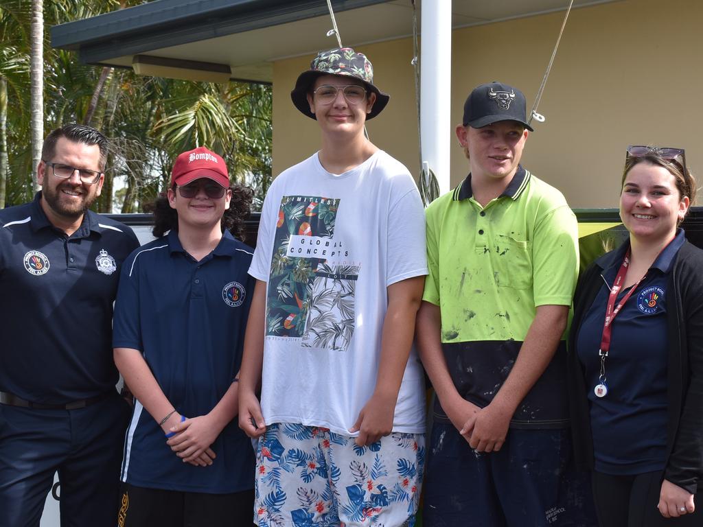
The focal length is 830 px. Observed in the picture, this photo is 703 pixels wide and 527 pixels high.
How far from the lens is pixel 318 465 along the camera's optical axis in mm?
3076

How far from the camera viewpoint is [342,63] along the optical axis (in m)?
3.07

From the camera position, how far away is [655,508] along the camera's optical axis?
2.52 m

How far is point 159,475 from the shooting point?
3334 mm

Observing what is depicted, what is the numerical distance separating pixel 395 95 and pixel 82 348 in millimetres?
5643

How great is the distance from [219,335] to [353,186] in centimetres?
85

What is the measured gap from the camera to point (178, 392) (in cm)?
337

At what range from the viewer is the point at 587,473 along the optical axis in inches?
113

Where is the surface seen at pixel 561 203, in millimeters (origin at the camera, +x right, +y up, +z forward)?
(730, 209, 2896)

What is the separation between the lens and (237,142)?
14.9 m

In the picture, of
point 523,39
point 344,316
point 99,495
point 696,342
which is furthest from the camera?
point 523,39

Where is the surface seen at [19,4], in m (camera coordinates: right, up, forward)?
(-5.22, 4.07, 13.08)

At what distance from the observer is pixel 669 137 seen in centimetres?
667

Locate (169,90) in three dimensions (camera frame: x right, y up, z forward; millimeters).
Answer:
(-3652, 3459, 16672)

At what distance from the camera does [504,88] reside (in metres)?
2.94

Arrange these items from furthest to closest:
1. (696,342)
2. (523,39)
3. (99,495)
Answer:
1. (523,39)
2. (99,495)
3. (696,342)

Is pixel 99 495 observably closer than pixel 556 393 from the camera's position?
No

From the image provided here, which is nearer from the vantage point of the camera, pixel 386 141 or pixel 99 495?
pixel 99 495

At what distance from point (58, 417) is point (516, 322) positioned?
77.1 inches

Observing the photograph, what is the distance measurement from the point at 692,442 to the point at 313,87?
1.83 metres

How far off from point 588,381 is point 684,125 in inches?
177

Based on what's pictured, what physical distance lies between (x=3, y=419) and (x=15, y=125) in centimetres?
1361

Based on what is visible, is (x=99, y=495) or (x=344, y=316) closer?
(x=344, y=316)
